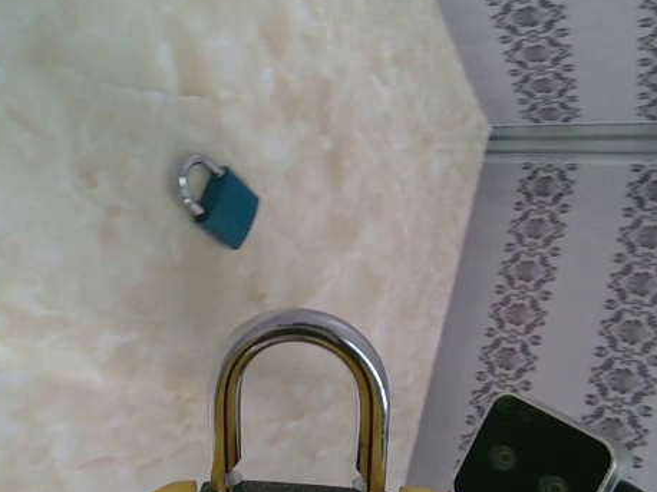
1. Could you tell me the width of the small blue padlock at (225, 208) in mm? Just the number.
36
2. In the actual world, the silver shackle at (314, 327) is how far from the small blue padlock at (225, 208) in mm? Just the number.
257
